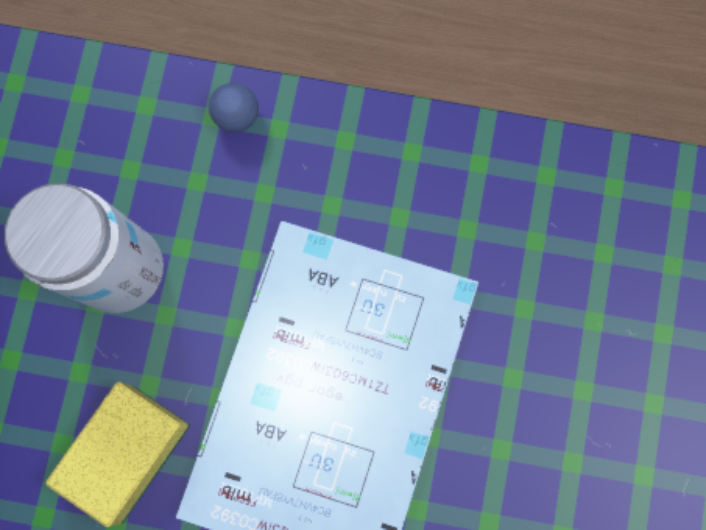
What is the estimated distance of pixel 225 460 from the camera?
74.4cm

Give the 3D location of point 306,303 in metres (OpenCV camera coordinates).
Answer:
(-0.036, 0.030, 0.762)

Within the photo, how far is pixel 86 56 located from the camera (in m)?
0.826

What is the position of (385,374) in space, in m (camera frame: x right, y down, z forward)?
(0.026, 0.086, 0.746)

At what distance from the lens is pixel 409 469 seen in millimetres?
731

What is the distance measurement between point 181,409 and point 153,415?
0.124 ft

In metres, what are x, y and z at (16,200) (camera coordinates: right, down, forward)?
(-0.273, -0.053, 0.807)

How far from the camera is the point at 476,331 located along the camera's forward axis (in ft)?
2.482

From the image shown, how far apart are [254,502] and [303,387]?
94 mm

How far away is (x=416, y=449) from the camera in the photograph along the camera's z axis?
0.734 meters

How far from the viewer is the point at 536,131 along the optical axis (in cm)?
78.3

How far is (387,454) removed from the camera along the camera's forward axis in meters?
0.735

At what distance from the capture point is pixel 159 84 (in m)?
0.817

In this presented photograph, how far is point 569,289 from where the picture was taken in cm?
75.7
